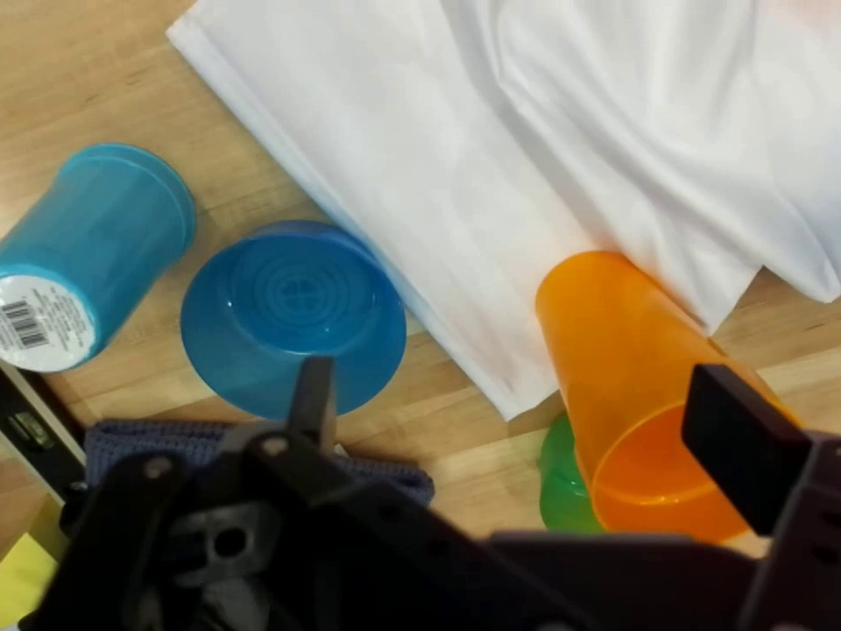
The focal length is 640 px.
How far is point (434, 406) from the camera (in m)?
0.425
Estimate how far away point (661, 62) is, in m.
0.319
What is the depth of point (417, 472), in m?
0.431
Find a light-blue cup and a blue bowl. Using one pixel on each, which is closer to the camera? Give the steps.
Light-blue cup: at (70, 270), depth ~ 24.8 cm
Blue bowl: at (293, 299), depth ~ 37.7 cm
Comparison: 24.8 < 37.7
Closer to the camera: light-blue cup
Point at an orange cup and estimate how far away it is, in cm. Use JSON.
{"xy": [627, 343], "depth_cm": 28.6}
